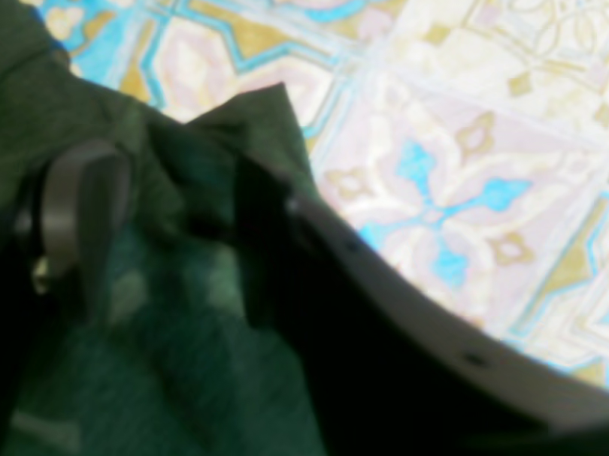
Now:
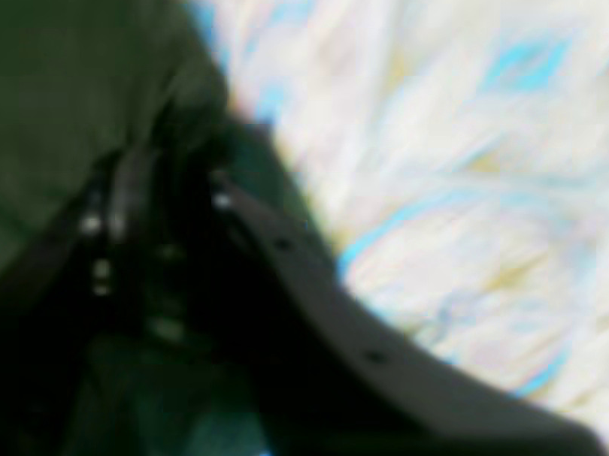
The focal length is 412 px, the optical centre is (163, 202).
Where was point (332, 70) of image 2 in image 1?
[499, 256]
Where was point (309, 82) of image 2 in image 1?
[476, 260]
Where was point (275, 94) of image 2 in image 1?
[443, 261]
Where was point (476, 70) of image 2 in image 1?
out of view
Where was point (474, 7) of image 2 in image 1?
out of view
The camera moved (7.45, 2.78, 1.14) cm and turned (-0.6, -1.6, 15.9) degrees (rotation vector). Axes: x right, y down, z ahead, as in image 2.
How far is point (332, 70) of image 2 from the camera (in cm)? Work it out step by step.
Same point in image 1: (499, 256)
Lens distortion: small
Without the rotation = (499, 256) rotated by (0.6, 1.6, -15.9) degrees = (520, 155)
Disparity in x = 520 - 332 = 188 px
Pixels from centre = 520 - 163 = 357 px
Depth = (focal length * move right - pixels from centre * move ahead) / disparity = (412 * 7.45 - 357 * 1.14) / 188 = (3069.4 - 406.98) / 188 = 2662.42 / 188 = 14.2 cm
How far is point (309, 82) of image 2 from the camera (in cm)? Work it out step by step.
Same point in image 1: (476, 260)
Lens distortion: small
Without the rotation = (476, 260) rotated by (0.6, 1.6, -15.9) degrees = (498, 165)
Disparity in x = 498 - 309 = 189 px
Pixels from centre = 498 - 163 = 335 px
Depth = (focal length * move right - pixels from centre * move ahead) / disparity = (412 * 7.45 - 335 * 1.14) / 189 = (3069.4 - 381.9) / 189 = 2687.5 / 189 = 14.2 cm
